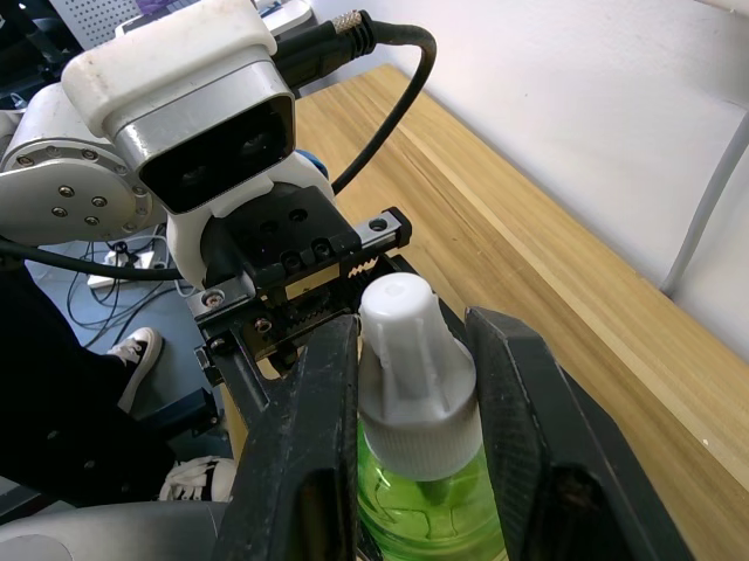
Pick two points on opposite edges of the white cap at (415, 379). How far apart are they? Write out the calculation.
True size ~ 4.3 cm
Opposite edges: (405, 273), (426, 479)
Size in pixels = sqrt((426 - 405)**2 + (479 - 273)**2) = 207 px
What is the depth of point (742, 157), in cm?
21.1
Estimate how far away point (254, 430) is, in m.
0.065
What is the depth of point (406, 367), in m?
0.086
